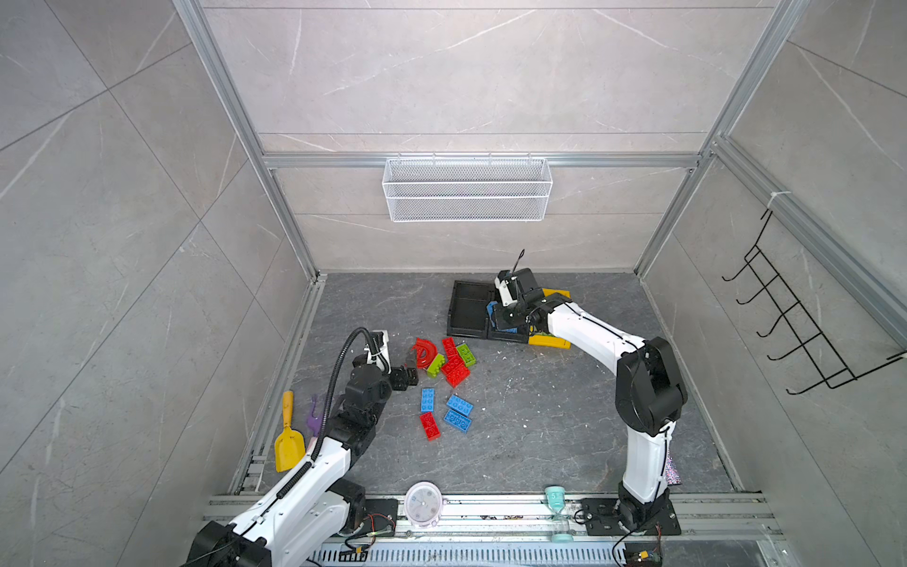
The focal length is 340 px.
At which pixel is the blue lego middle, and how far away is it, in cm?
(454, 402), 90.5 cm
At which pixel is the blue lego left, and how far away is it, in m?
(428, 395), 0.918 m
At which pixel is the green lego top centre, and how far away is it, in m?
(469, 359), 0.991 m
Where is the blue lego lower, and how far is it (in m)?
(460, 421), 0.870 m
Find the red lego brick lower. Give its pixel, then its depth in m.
(430, 426), 0.865 m
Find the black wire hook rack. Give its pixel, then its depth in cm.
(796, 317), 70.7 cm
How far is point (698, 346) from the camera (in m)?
0.993
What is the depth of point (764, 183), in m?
0.738
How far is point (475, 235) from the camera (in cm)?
115.0
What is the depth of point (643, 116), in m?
0.871
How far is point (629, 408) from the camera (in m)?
0.538
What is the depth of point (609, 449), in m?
0.848
